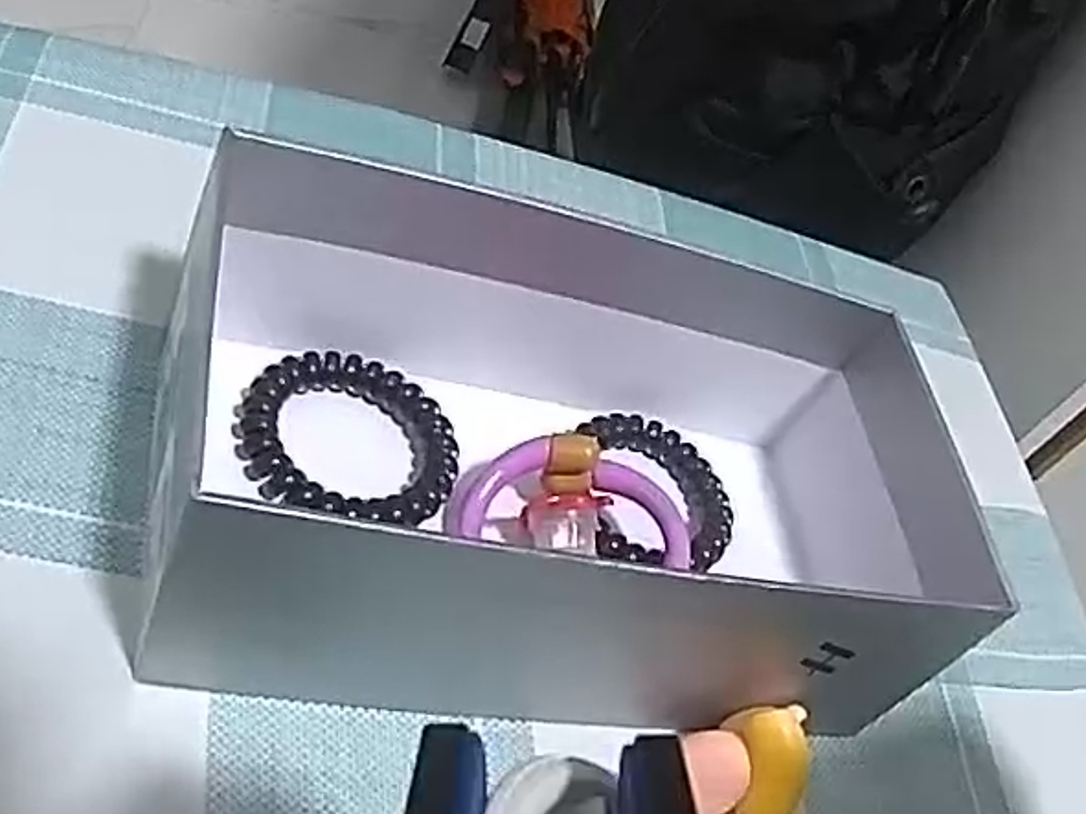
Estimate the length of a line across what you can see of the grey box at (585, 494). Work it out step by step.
Physical size ~ 11.4 cm
Edge pixels: (560, 720), (615, 227)
Size in the image = sqrt((615 - 560)**2 + (720 - 227)**2) = 496 px
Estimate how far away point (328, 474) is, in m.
0.256
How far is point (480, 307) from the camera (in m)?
0.272
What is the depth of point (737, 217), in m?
0.411
